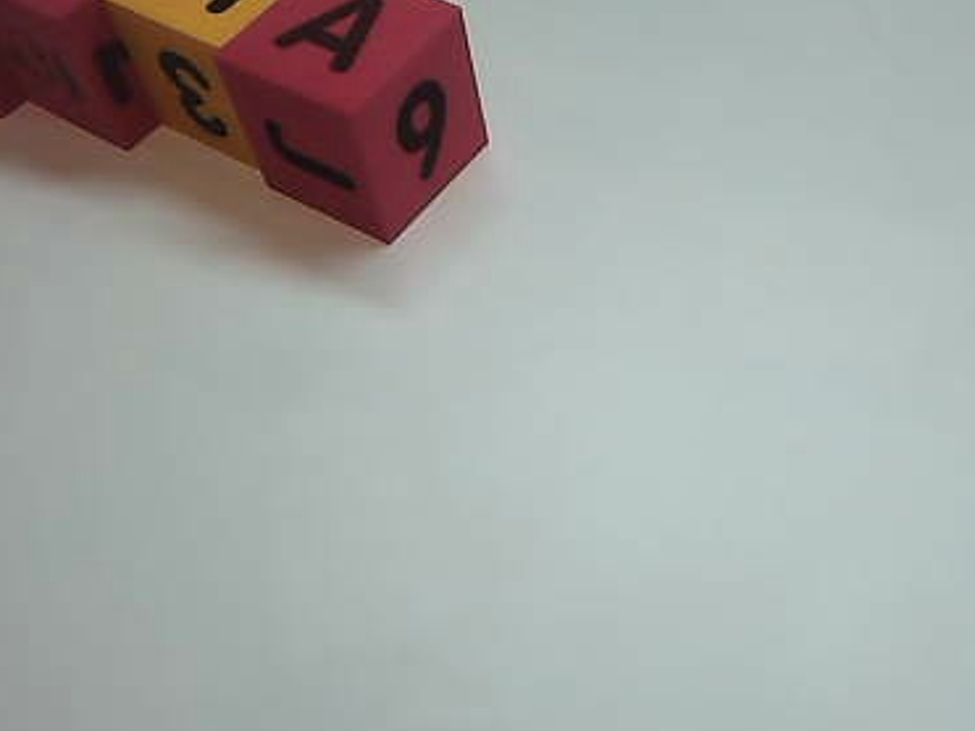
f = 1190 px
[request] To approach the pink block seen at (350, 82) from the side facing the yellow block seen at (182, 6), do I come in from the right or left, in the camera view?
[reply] Left.
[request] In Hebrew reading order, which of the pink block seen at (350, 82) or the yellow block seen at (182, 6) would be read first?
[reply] The pink block.
